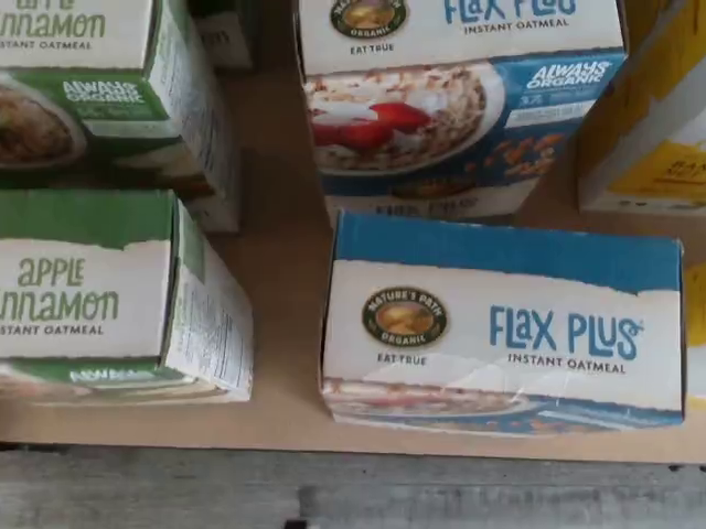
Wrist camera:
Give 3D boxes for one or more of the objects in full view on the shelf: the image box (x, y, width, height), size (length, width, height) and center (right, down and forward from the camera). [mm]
blue oatmeal box: [322, 213, 362, 223]; [121, 74, 206]; [51, 44, 326] mm

